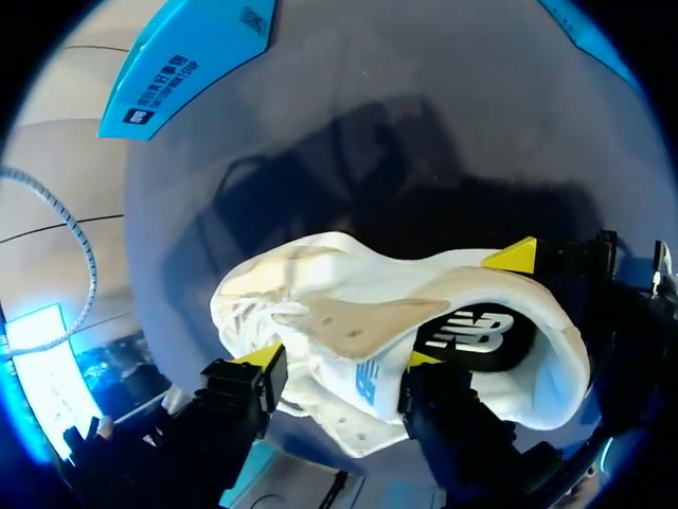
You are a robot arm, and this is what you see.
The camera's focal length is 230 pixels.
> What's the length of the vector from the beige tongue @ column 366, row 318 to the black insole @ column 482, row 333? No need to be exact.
approximately 99 mm
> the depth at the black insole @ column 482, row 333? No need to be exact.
approximately 123 mm
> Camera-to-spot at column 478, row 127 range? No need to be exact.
approximately 128 mm
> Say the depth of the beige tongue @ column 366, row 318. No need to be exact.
approximately 86 mm
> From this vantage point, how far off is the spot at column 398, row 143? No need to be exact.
approximately 156 mm
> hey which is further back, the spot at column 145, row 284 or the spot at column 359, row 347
the spot at column 145, row 284
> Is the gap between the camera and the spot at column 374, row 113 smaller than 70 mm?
nope
